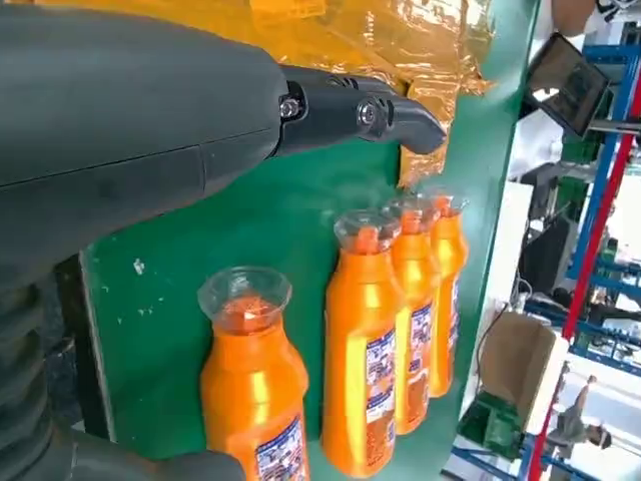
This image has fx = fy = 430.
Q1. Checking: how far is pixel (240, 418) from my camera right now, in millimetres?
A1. 286 millimetres or so.

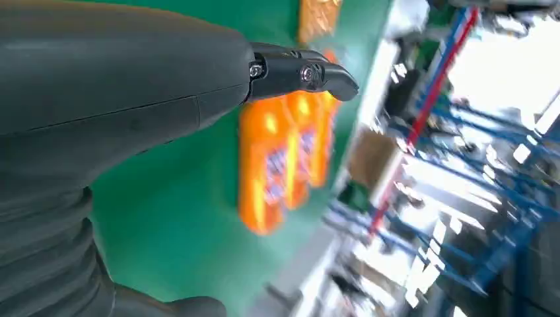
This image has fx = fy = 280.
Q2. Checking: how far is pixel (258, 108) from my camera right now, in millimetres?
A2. 371 millimetres or so.

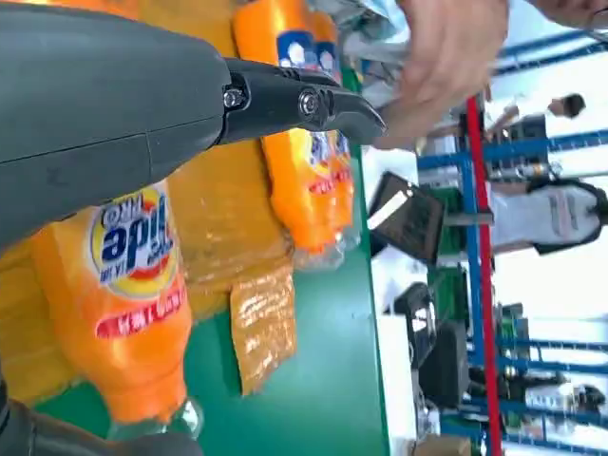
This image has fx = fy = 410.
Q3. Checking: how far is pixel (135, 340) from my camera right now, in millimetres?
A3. 215 millimetres or so.

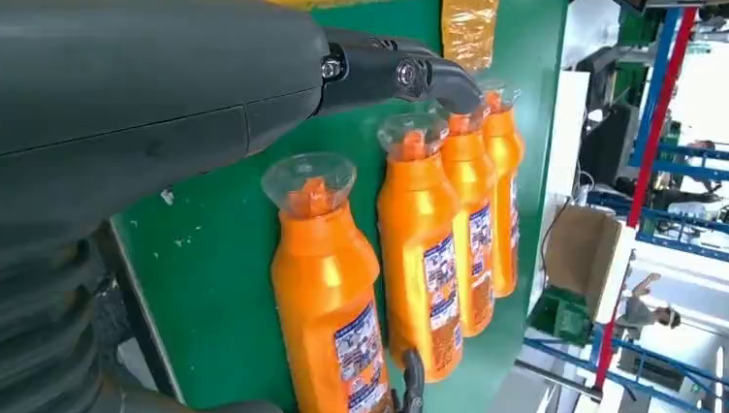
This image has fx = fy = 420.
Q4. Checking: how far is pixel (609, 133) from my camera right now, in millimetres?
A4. 1004 millimetres or so.

